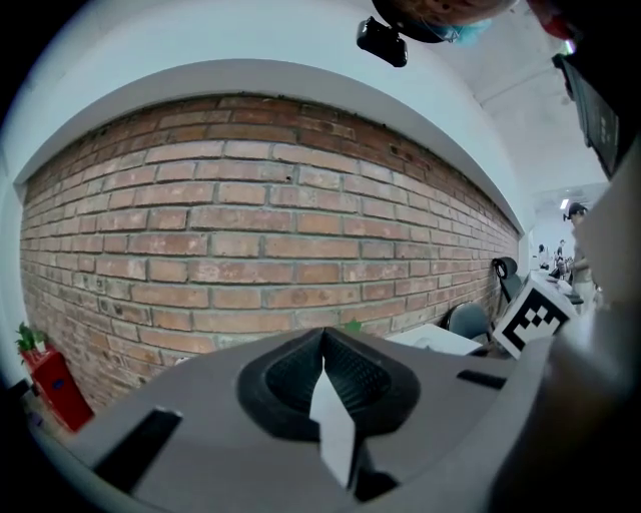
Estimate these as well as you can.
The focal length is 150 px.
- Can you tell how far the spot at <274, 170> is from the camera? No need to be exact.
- 32 cm.
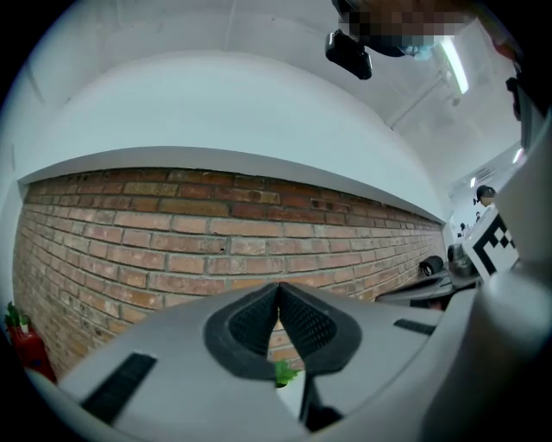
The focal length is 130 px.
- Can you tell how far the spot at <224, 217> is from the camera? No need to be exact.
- 39 cm.
